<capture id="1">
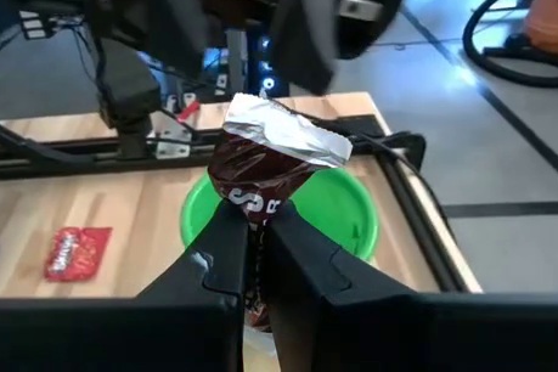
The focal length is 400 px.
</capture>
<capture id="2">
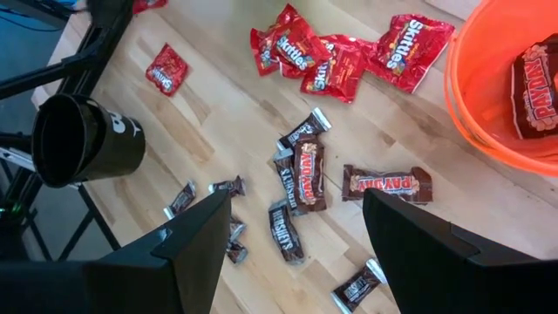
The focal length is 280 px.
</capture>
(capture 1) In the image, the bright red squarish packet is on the left.
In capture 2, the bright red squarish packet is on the right.
